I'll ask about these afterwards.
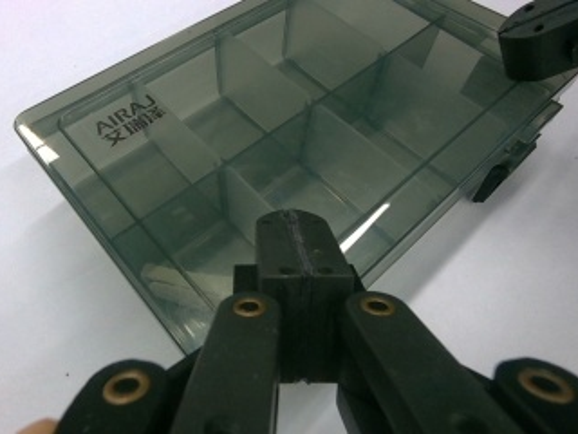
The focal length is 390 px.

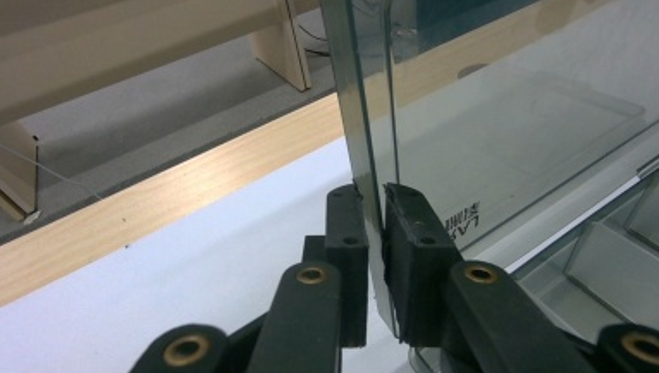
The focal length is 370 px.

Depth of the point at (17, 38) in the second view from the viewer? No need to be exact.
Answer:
44 inches
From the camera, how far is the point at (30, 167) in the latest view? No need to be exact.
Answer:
60 inches
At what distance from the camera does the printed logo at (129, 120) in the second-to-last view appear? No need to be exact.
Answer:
6 inches
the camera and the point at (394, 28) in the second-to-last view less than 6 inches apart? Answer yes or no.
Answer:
No
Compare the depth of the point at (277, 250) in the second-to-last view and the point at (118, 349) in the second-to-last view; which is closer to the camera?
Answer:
The point at (277, 250) in the second-to-last view
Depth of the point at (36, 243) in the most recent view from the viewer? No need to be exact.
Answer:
12 inches
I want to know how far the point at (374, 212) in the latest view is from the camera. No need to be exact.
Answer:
4 inches
